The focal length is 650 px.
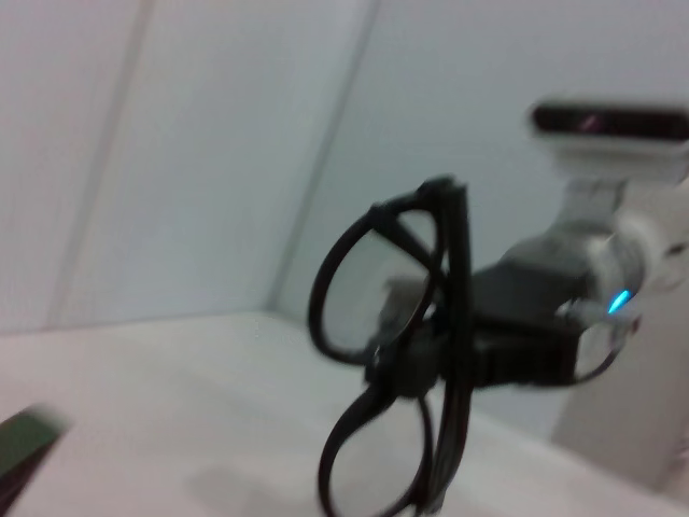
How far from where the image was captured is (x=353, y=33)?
82.6cm

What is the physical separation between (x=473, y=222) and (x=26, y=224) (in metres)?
0.487

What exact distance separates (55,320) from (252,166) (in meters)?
0.281

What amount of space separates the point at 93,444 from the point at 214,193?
33.0 centimetres

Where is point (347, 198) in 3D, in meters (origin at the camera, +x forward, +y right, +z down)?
(0.831, 0.012, -0.080)

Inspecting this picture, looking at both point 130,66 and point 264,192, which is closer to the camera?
point 130,66

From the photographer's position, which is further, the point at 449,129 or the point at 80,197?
the point at 449,129

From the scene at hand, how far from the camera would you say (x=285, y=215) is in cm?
85.5

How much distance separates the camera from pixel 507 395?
0.780 metres

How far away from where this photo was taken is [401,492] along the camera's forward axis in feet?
1.697

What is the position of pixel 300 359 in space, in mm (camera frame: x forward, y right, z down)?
(782, -44, 117)

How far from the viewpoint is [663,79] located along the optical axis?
2.289ft

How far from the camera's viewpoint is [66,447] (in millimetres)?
399

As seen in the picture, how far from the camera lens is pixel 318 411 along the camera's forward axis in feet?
2.069

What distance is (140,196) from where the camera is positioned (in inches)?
22.73

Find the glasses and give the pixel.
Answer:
(341,287)

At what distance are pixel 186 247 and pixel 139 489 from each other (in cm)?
32.8

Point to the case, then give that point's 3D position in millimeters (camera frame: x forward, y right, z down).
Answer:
(20, 444), at (240, -115, 66)

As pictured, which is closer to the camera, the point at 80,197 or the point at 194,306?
the point at 80,197
